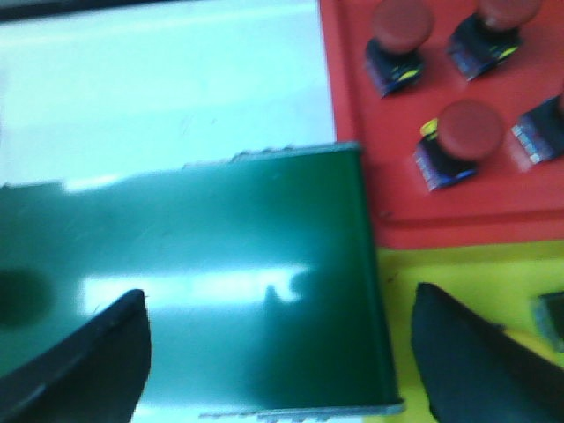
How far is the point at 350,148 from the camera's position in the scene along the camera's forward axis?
0.263 metres

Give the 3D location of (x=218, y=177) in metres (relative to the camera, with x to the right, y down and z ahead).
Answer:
(-0.037, -0.015, 0.267)

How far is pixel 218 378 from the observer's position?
244 mm

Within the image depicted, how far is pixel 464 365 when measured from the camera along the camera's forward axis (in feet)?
0.287

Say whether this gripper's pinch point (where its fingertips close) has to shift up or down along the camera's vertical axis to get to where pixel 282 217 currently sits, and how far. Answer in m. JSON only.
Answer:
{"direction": "up", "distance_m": 0.023}

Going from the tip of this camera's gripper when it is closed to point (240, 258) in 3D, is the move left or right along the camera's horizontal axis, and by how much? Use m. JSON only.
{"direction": "left", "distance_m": 0.026}

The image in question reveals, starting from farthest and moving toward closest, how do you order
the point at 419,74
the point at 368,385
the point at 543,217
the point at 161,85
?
the point at 161,85 > the point at 419,74 > the point at 543,217 > the point at 368,385

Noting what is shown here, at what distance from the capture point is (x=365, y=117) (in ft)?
1.096

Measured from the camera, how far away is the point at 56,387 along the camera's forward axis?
7.1cm

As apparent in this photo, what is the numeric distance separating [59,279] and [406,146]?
0.828ft

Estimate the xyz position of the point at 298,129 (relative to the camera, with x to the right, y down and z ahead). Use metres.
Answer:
(0.015, -0.057, 0.340)

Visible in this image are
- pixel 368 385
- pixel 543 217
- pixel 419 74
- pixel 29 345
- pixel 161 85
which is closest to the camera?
pixel 368 385

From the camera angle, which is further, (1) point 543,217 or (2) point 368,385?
(1) point 543,217

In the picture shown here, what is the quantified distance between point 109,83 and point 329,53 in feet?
0.601

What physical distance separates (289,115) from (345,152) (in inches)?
3.72

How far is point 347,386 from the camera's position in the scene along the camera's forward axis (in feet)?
0.777

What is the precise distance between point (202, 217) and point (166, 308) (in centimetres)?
5.7

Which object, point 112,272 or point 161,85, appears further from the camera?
point 161,85

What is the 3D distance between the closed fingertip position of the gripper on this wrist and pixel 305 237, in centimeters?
14.0

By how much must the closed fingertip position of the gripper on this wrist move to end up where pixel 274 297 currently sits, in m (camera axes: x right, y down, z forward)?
(-0.006, 0.023, 0.134)

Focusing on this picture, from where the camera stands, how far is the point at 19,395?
0.068 m

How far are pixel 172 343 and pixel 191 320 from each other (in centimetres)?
1.7

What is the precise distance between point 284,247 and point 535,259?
179mm

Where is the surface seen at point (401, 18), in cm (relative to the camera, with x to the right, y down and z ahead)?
(7.5, -11.3, 27.0)

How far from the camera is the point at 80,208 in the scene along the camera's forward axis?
27.0cm

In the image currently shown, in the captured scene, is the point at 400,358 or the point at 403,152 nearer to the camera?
the point at 400,358

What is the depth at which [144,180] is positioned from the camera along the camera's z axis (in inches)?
10.62
